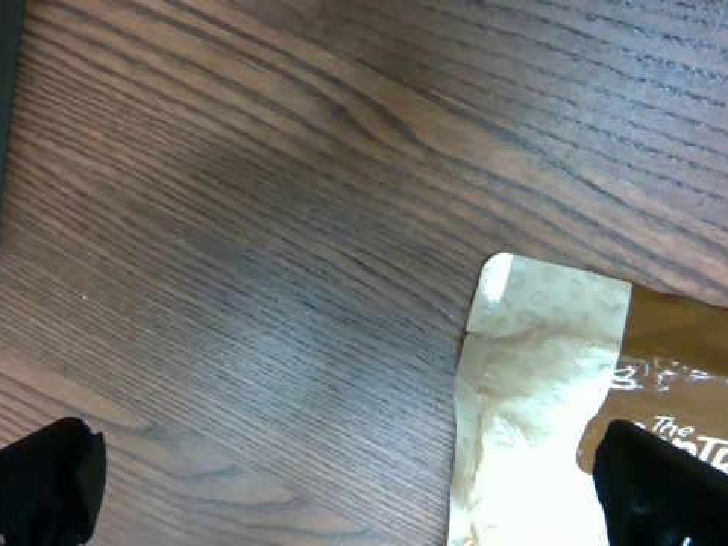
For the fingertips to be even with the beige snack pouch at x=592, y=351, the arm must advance 6.1 centimeters.
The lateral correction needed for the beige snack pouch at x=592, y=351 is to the right.
